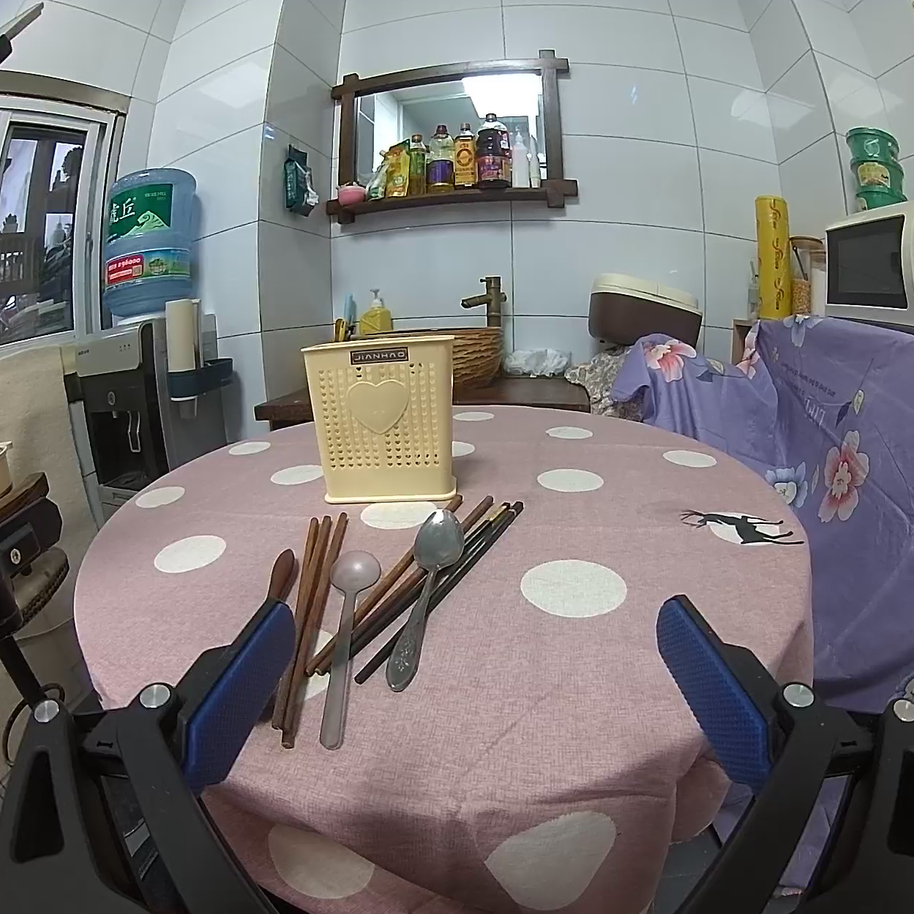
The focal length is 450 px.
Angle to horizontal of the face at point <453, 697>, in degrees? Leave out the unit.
0

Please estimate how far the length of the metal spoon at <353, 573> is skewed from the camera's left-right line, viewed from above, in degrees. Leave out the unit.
89

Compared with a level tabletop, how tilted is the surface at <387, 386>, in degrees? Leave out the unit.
90

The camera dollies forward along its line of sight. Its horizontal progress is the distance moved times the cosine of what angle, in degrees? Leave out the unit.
18

